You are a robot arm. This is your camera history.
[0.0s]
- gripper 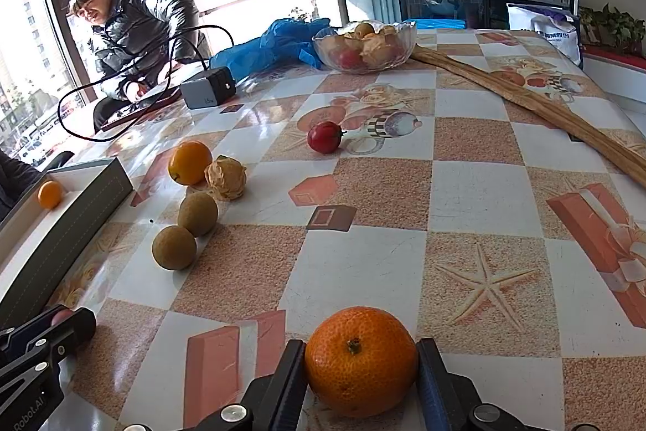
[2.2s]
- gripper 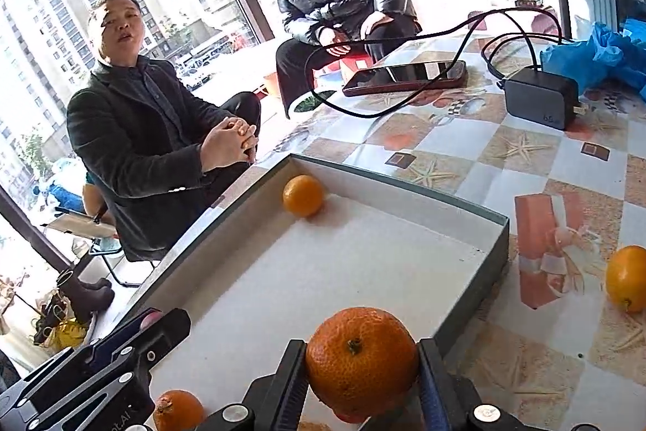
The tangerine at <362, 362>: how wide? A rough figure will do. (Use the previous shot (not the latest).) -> 0.04m
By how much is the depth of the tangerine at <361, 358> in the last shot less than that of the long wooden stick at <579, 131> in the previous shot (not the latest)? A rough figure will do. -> 0.11m
